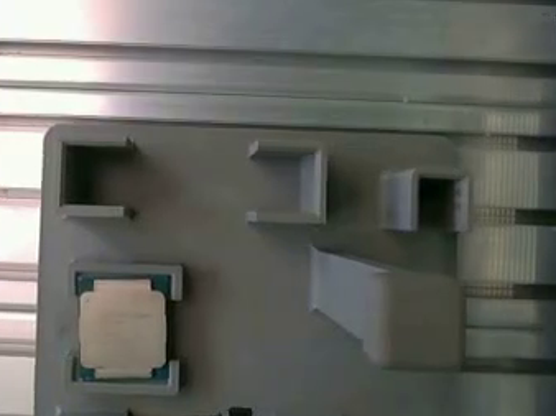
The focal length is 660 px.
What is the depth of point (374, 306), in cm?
20.5
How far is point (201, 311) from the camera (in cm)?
34.0
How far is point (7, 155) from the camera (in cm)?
35.0
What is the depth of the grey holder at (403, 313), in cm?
20.6
